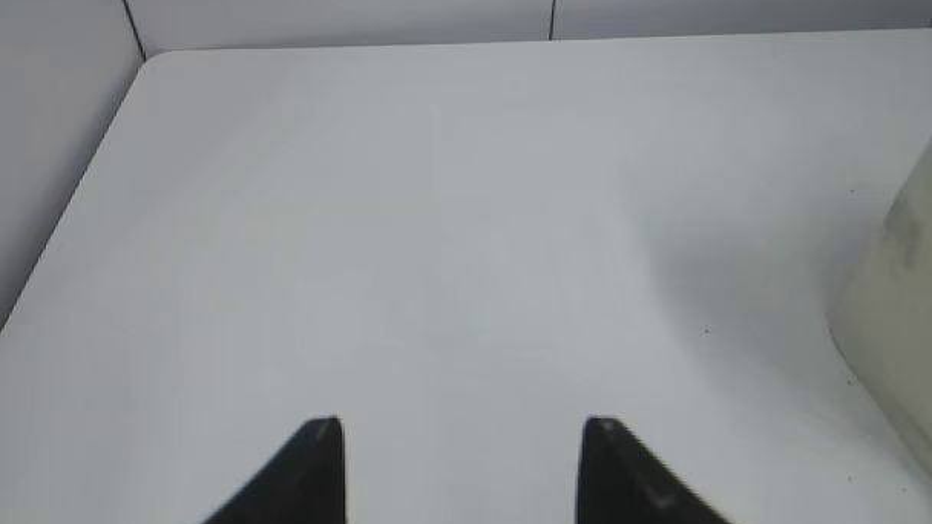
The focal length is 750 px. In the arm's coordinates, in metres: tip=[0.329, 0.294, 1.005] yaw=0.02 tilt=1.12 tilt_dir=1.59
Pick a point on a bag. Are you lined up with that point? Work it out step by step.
Bag: at (889, 334)
Spot straight below the gripper: below the picture
Offset right in the picture ≈ 0.221 m
Offset up in the picture ≈ 0.181 m
Picture right, in the arm's axes = (cos(yaw), sin(yaw)) = (cos(0.02), sin(0.02)) = (1.000, 0.020)
Picture up, in the arm's axes = (-sin(yaw), cos(yaw)) = (-0.020, 1.000)
Move = offset right × picture right + offset up × picture up = 0.221 × (1.000, 0.020) + 0.181 × (-0.020, 1.000) = (0.217, 0.185) m
Target = tip + move = (0.329, 0.294) + (0.217, 0.185) = (0.546, 0.479) m
Length of the move = √(0.217² + 0.185²) = 0.285 m
Lined up (within 0.02 m)? 0.285 ≥ 0.02, so no
